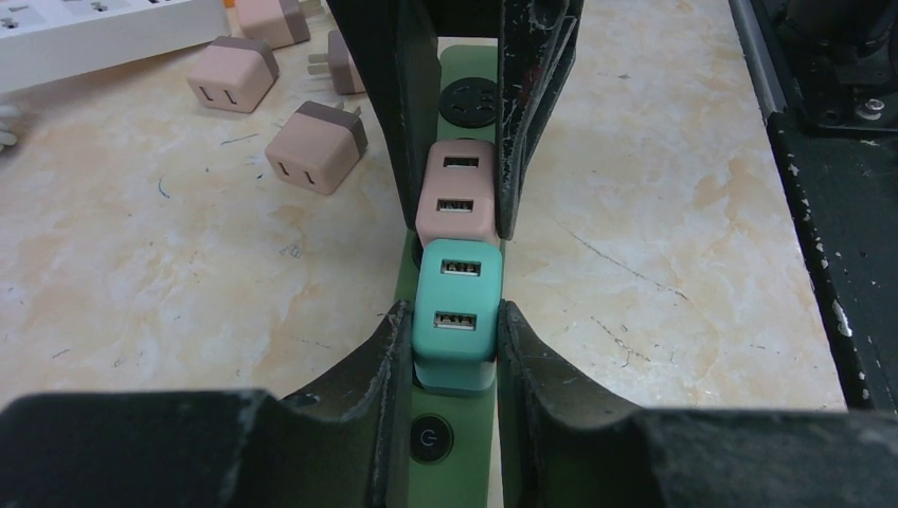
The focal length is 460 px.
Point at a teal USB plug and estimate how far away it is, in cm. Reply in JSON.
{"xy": [460, 280], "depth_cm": 14.1}
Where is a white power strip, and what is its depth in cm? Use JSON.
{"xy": [67, 37], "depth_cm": 28.7}
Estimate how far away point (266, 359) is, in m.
0.21
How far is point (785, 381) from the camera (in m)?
0.20
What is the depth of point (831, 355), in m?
0.21
